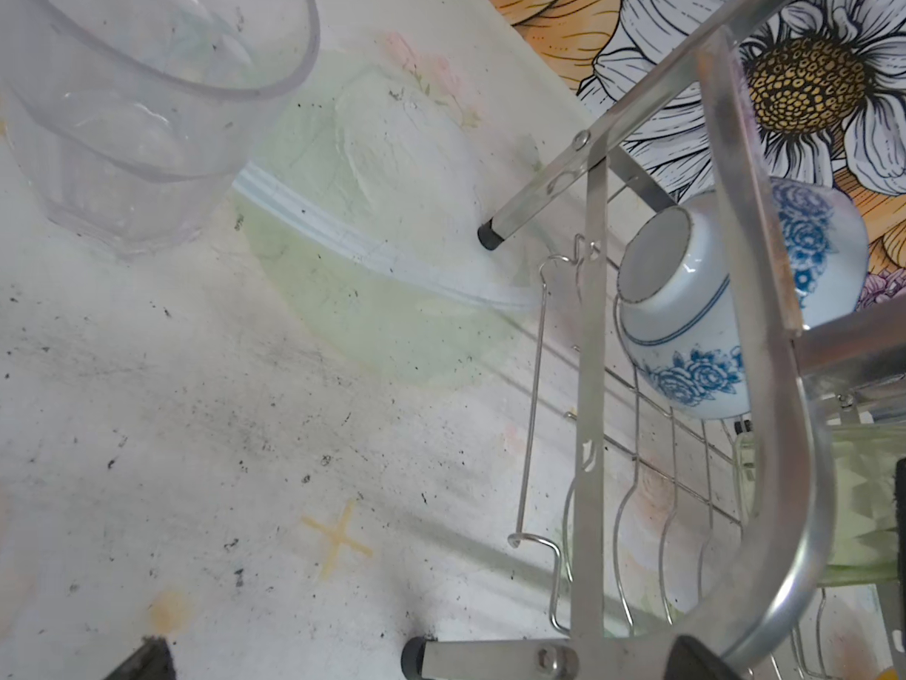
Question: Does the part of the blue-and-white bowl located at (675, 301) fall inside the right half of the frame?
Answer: yes

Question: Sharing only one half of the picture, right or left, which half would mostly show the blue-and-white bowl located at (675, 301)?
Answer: right

